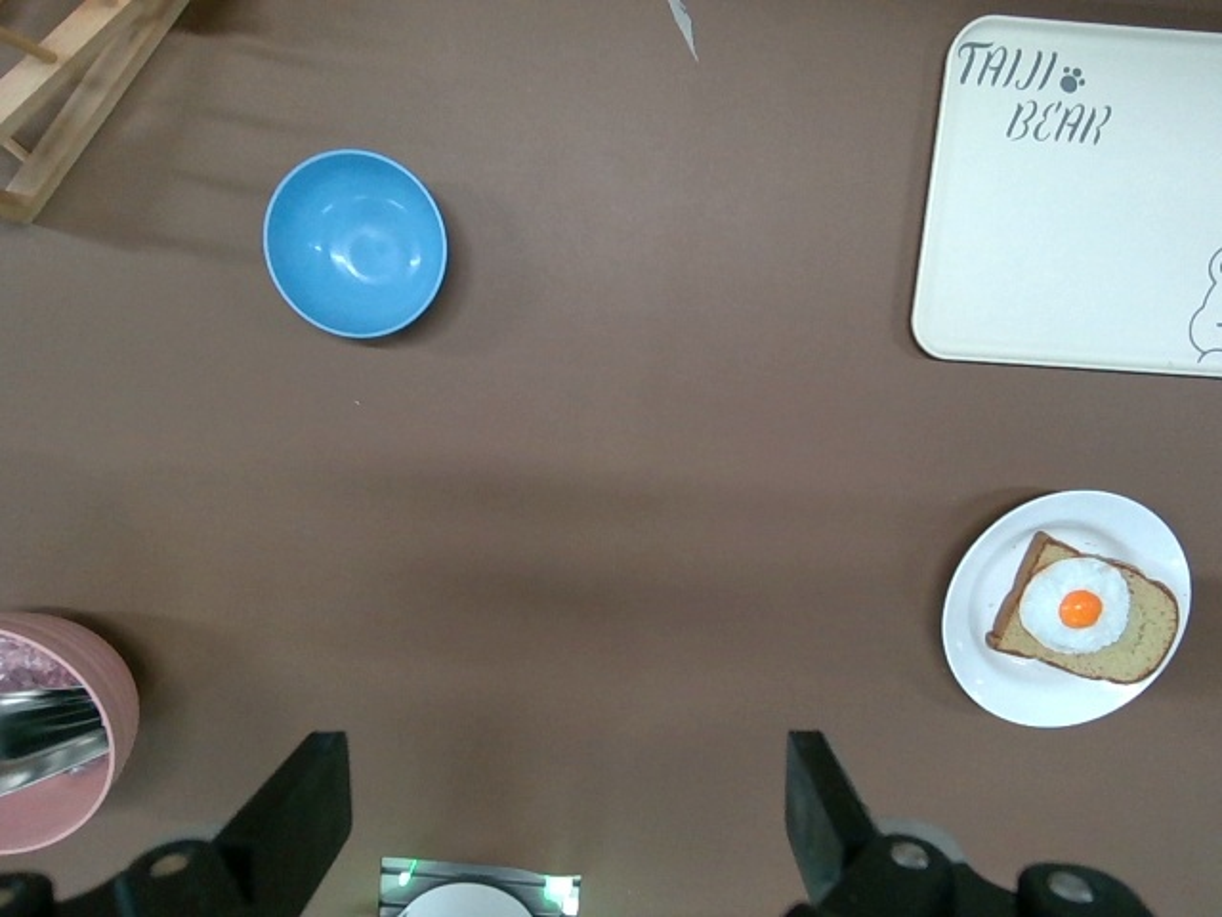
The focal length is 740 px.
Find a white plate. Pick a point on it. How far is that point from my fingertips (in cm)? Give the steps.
Where the fingertips would meet: at (570, 746), depth ≈ 16.4 cm
White plate: at (1028, 692), depth ≈ 67.2 cm
Ahead = object depth - fingertip depth = 67.2 - 16.4 = 50.8 cm
Right of the fingertips ≈ 38.7 cm
Down from the fingertips ≈ 14.4 cm
Distance = √(ahead² + right² + down²) = √(50.8² + 38.7² + 14.4²) = 65.5 cm
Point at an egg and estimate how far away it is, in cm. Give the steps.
Location: (1075, 602)
Edge pixels: (1074, 558), (1074, 652)
Size in pixels = 652 - 558 = 94 px
Real size ≈ 8.0 cm
Depth = focal length × real size / size in pixels = 740 × 8.0 / 94 = 63.0 cm
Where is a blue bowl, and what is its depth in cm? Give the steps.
Location: (354, 230)
Edge pixels: (355, 149), (355, 337)
Size in pixels = 337 - 149 = 188 px
Real size ≈ 13.7 cm
Depth = focal length × real size / size in pixels = 740 × 13.7 / 188 = 53.9 cm
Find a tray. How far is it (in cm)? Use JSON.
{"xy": [1072, 247], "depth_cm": 61.1}
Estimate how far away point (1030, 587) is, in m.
0.627
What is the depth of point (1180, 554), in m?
0.633
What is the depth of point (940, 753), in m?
0.708
